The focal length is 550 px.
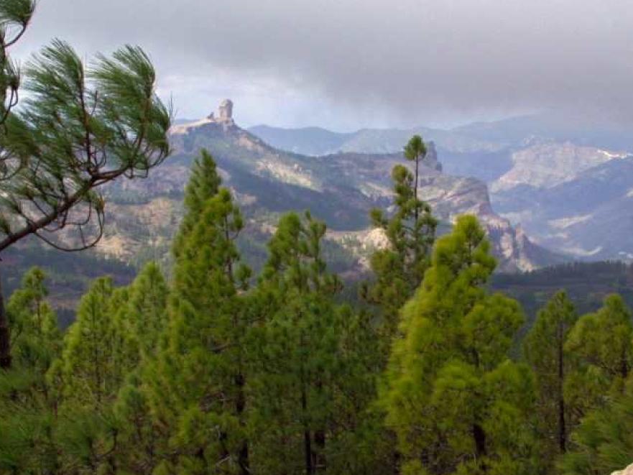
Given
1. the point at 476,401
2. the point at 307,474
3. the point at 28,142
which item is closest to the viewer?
the point at 28,142

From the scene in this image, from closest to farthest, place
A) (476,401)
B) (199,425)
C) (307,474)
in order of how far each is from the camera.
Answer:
1. (476,401)
2. (199,425)
3. (307,474)

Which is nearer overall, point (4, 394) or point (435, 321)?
point (4, 394)

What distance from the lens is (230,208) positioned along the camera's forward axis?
1651 centimetres

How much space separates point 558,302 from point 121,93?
2305cm

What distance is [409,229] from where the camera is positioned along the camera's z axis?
69.1 ft

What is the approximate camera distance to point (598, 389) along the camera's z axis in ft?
59.8

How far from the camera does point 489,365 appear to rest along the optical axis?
39.4 ft

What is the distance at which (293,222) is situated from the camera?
63.9ft

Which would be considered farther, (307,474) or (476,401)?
(307,474)

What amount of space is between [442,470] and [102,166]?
1051cm

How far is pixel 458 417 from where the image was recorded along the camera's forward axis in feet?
38.1

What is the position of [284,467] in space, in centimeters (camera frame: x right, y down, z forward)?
(-112, 819, 1967)

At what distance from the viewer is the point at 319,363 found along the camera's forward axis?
57.7 feet

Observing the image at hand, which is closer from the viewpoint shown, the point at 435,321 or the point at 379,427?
the point at 435,321

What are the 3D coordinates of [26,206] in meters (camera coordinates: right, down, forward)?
(-3.23, -0.34, 6.24)

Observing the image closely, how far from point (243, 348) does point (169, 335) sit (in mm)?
2091

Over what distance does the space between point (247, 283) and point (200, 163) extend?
4.01 m

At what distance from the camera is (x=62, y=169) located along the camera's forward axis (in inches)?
233

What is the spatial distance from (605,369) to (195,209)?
46.1ft

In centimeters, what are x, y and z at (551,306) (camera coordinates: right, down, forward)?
(1054, 310, 2465)

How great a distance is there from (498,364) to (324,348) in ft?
22.7

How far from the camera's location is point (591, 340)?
17.8 metres
